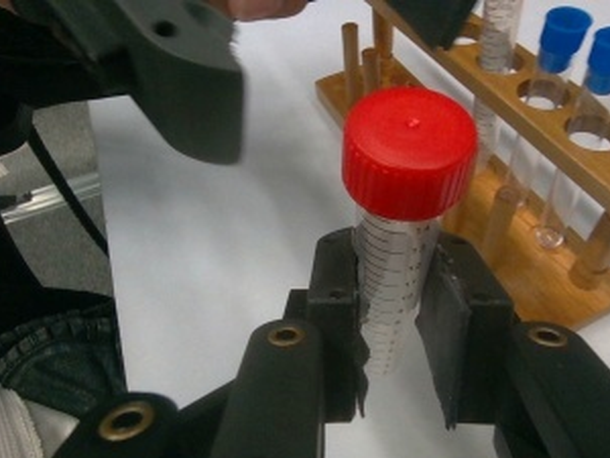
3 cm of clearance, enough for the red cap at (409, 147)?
yes
